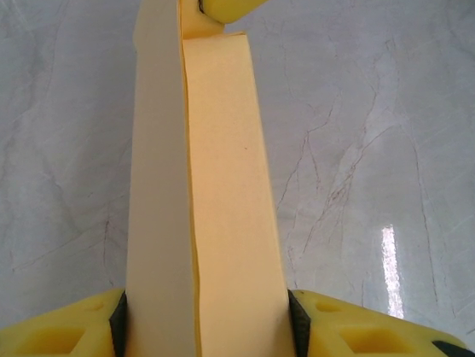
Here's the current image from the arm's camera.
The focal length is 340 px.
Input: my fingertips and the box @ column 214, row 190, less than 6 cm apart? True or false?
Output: true
